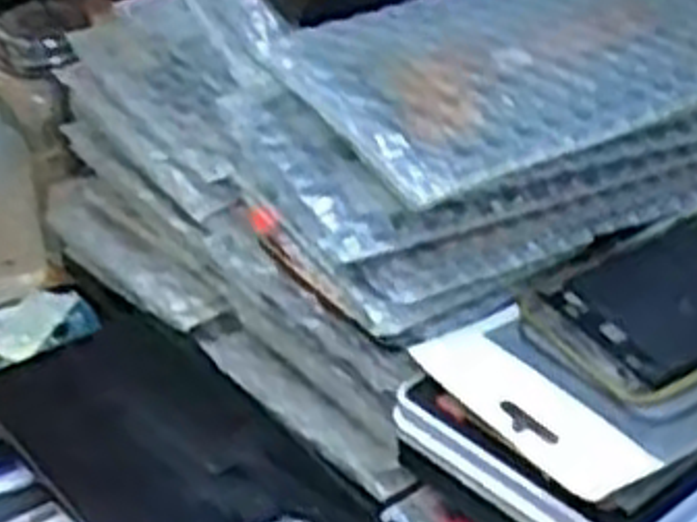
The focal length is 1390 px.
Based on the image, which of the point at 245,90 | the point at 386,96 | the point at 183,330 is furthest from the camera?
the point at 183,330

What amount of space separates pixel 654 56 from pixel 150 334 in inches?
8.70

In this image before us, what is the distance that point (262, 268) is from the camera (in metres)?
0.479

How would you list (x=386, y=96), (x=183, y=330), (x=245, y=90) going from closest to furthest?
1. (x=386, y=96)
2. (x=245, y=90)
3. (x=183, y=330)

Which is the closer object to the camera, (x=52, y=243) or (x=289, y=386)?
(x=289, y=386)

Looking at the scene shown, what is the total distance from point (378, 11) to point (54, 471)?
0.617ft

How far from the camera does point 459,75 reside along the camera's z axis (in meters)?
0.426

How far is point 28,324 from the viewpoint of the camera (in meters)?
0.536

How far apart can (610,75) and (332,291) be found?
109 millimetres

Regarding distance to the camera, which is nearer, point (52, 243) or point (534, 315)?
point (534, 315)

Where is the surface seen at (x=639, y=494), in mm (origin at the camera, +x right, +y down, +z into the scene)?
(80, 65, 377)

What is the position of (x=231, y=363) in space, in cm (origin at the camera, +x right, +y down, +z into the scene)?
(-4.1, 3.7, 50.5)

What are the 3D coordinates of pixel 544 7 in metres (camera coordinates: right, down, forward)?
(0.065, -0.085, 0.462)

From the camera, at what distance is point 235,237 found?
1.582 ft

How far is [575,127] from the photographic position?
1.353 ft

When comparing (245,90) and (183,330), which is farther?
(183,330)

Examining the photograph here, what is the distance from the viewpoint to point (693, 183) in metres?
0.464

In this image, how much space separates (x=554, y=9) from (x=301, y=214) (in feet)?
0.362

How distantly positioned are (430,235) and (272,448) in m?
0.141

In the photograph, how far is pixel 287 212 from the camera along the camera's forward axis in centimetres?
44.4

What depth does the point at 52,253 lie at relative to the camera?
22.72 inches

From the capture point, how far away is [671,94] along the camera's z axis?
0.429 m

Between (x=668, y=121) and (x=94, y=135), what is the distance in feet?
0.704
